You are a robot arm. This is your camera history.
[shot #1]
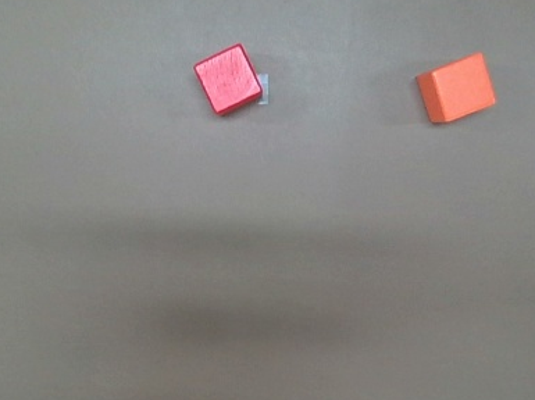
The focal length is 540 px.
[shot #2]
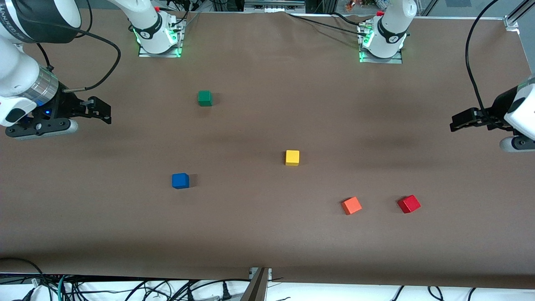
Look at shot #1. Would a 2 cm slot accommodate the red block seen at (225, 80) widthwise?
No
